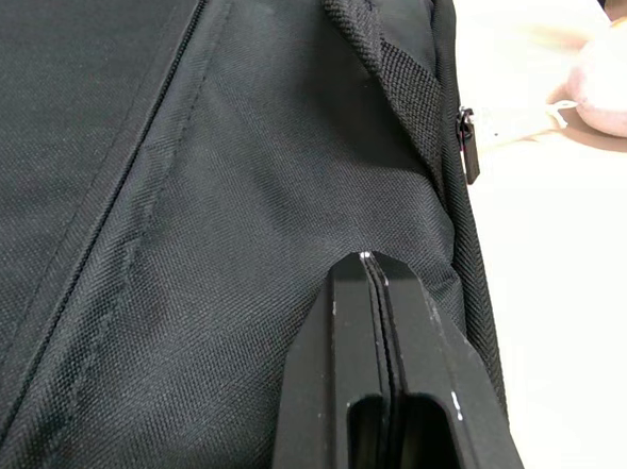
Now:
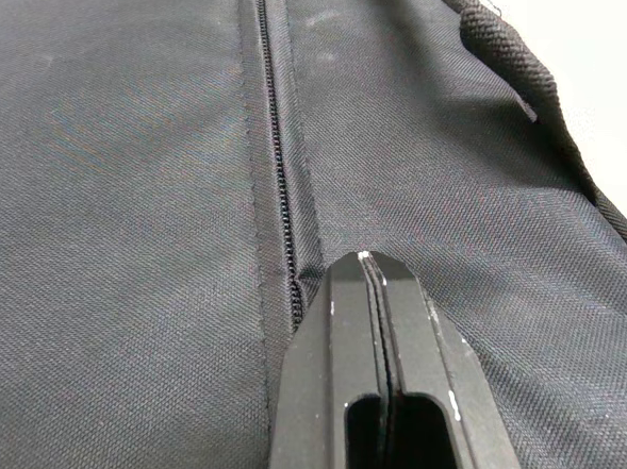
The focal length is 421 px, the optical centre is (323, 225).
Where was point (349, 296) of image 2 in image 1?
moved
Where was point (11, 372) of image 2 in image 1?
out of view
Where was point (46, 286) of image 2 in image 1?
out of view
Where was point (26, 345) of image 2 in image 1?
out of view
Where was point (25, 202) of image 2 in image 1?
out of view
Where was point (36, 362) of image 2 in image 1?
out of view
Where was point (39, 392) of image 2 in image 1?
out of view
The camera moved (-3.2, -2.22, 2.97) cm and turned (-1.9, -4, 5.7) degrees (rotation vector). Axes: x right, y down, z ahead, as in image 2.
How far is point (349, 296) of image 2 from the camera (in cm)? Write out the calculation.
Same point in image 1: it moved, so can't triangulate
Estimated depth ≈ 7.3 cm
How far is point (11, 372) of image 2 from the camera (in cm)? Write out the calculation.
Same point in image 1: out of view, so can't triangulate
Estimated depth ≈ 9.0 cm
